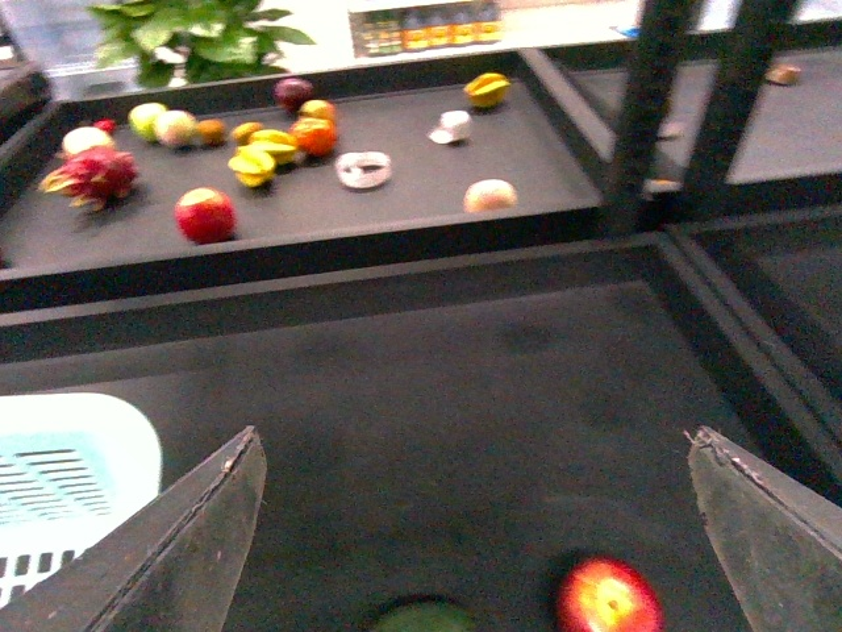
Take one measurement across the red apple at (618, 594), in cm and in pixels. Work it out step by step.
Real size ≈ 7.3 cm
Opposite edges: (558, 594), (654, 594)
Size in pixels = 654 - 558 = 96 px
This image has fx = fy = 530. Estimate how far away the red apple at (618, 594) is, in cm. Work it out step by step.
Distance = focal length × real size / size in pixels = 530 × 7.3 / 96 = 40.3 cm
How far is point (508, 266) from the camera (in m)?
0.712
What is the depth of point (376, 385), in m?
0.647
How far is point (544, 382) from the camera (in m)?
0.635
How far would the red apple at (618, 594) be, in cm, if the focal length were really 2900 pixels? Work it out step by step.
Distance = focal length × real size / size in pixels = 2900 × 7.3 / 96 = 220.5 cm
